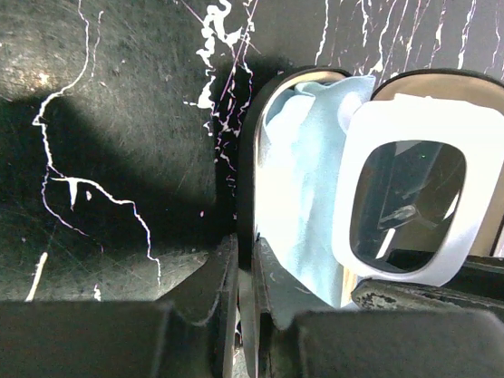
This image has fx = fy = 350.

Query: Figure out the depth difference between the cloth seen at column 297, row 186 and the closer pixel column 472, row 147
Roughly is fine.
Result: It's 0.03 m deeper.
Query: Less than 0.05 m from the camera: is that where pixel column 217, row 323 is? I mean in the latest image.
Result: No.
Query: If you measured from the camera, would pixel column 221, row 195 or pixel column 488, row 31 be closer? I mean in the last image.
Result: Pixel column 221, row 195 is closer.
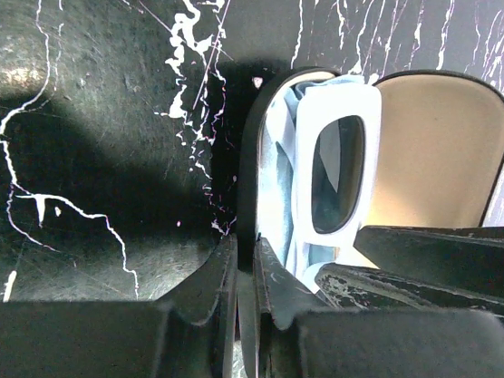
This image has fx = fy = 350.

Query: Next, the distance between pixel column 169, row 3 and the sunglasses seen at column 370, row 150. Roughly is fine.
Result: Estimated: 0.09 m.
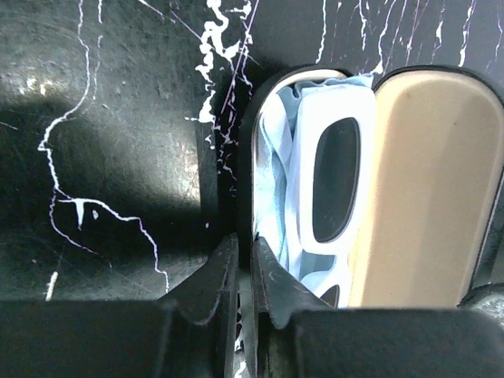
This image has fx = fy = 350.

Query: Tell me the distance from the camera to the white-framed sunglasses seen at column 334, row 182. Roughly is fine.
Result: Around 0.14 m.
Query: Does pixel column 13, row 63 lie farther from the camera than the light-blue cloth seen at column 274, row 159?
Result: No.
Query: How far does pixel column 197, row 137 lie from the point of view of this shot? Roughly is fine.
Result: About 0.13 m from the camera.
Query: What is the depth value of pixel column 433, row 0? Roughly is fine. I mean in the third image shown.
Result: Its depth is about 0.19 m.
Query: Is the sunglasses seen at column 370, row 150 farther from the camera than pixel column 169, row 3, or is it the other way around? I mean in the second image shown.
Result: The sunglasses seen at column 370, row 150 are the more distant one.
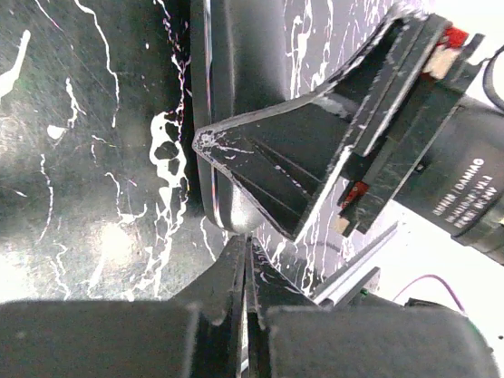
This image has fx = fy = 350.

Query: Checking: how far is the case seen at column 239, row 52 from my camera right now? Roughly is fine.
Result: Depth: 0.19 m.
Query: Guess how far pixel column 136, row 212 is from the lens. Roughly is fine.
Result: 0.19 m or so.
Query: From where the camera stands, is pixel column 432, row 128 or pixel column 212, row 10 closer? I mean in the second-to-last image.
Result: Pixel column 212, row 10 is in front.
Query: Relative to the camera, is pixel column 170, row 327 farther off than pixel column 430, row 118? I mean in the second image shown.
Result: No.
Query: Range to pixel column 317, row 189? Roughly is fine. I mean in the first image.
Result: Maybe 0.13 m.
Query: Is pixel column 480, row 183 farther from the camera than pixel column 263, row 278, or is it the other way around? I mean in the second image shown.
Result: Pixel column 480, row 183 lies farther out.
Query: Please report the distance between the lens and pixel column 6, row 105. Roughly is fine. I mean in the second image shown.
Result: It's 0.09 m away.
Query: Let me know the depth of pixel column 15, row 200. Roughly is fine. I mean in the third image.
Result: Approximately 0.10 m.
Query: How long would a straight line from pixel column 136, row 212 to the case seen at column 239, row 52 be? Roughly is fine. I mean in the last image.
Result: It comes to 0.10 m.
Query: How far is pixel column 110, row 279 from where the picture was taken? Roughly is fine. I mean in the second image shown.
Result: Somewhere near 0.12 m.
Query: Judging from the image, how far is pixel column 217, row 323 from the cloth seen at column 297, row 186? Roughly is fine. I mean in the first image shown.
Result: I get 0.07 m.
